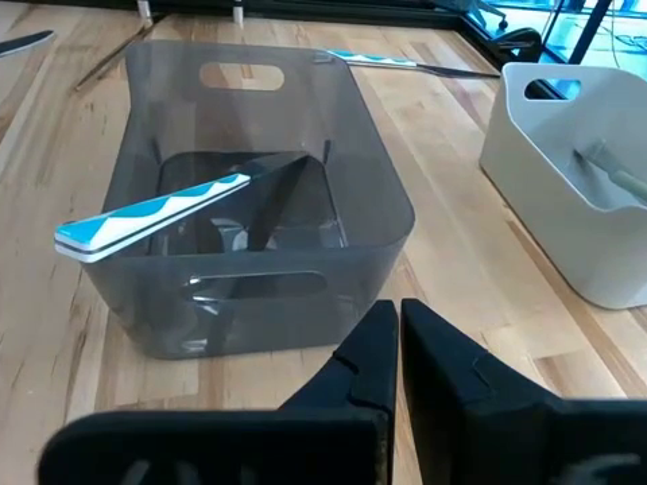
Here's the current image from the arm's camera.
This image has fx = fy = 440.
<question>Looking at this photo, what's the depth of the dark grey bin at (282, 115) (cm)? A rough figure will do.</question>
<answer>33 cm</answer>
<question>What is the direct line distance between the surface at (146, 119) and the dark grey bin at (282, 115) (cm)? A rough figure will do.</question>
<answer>9 cm</answer>
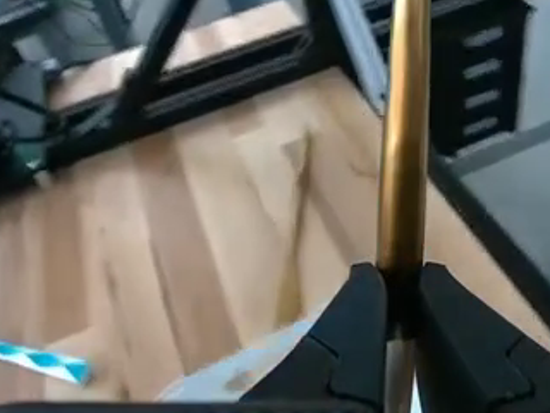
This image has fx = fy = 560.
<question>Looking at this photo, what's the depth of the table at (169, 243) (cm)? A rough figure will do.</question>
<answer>46 cm</answer>
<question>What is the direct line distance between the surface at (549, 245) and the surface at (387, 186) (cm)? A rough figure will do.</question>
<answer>131 cm</answer>
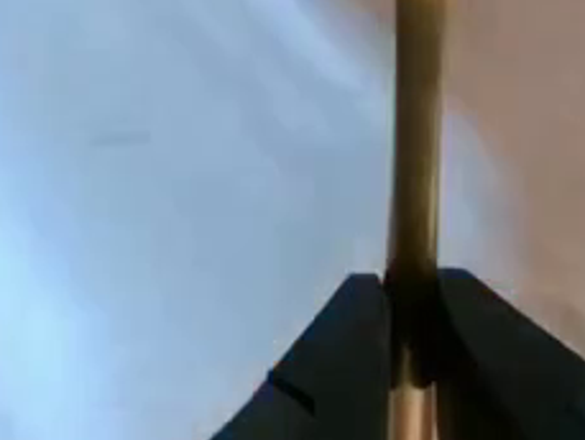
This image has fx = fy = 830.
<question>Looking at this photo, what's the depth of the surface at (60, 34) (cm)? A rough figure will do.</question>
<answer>24 cm</answer>
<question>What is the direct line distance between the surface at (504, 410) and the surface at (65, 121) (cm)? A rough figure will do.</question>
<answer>20 cm</answer>
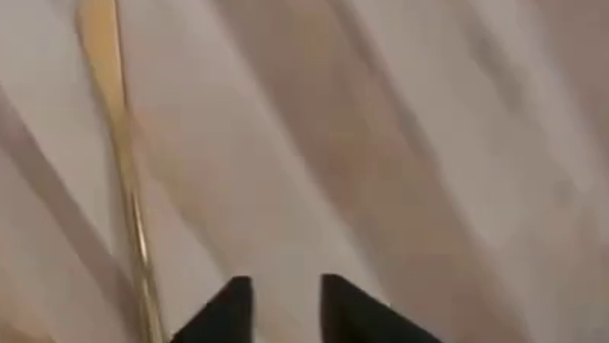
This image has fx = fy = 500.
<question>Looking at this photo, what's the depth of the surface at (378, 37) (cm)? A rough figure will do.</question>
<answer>20 cm</answer>
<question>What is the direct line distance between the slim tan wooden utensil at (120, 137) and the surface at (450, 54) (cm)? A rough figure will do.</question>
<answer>13 cm</answer>
